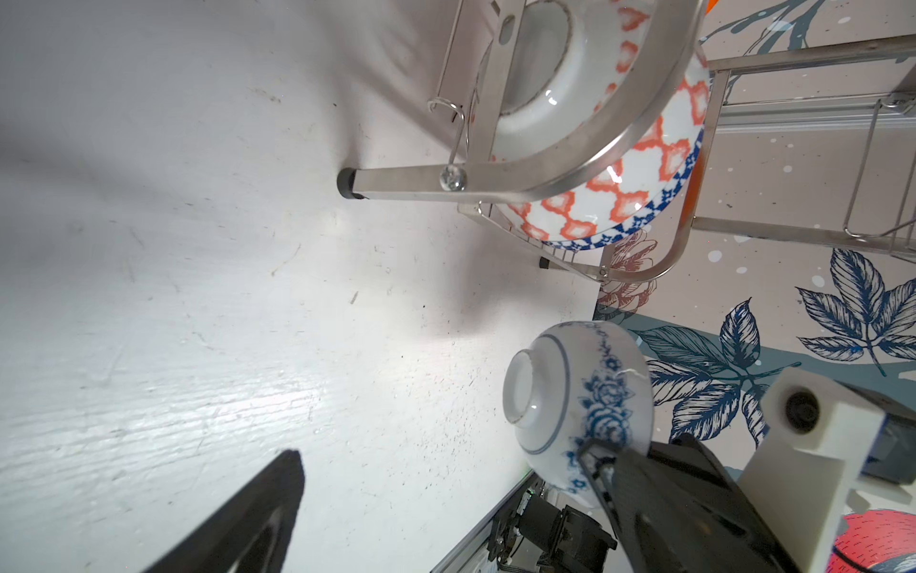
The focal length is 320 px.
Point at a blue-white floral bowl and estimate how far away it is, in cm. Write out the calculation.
Pixel: (577, 387)
Edge pixels: (528, 460), (635, 344)
Apparent span = √((635 − 528)² + (460 − 344)²) = 158 px
Actual span ≈ 10.0 cm
Depth = focal length × actual span ÷ apparent span = 320 × 10.0 ÷ 158 = 20.3 cm
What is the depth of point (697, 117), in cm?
13.3
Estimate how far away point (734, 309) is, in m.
0.66
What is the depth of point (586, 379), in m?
0.20
